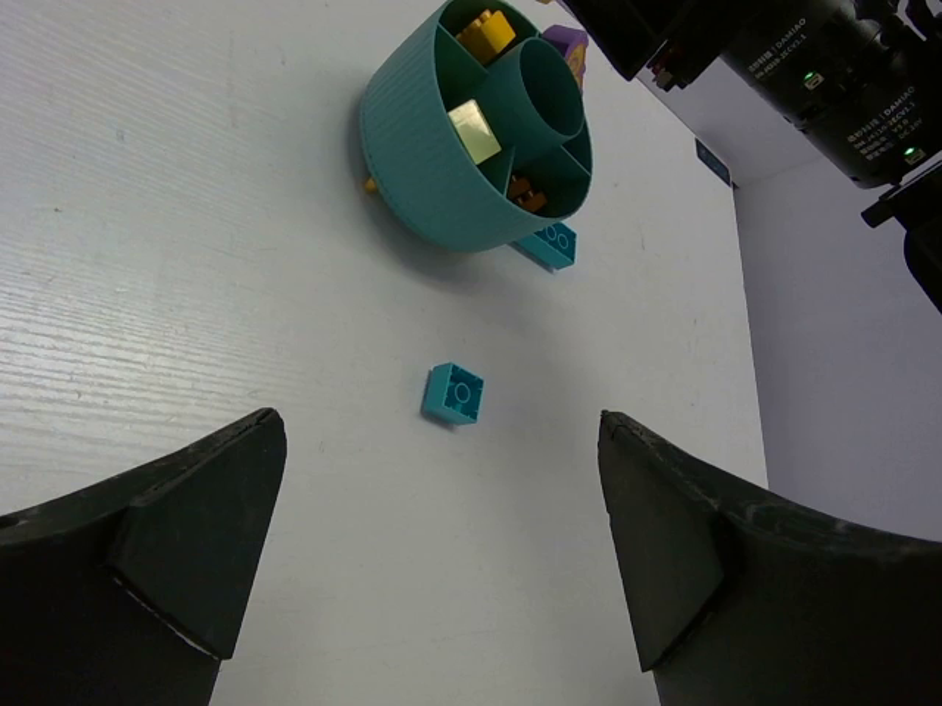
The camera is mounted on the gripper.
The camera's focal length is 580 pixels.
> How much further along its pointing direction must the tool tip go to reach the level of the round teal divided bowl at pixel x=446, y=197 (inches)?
roughly 8.3 in
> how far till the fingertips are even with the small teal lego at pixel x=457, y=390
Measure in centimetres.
roughly 14.9 cm
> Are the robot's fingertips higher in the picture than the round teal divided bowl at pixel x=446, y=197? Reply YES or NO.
NO
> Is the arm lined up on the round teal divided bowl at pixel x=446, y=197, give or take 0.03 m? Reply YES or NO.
NO
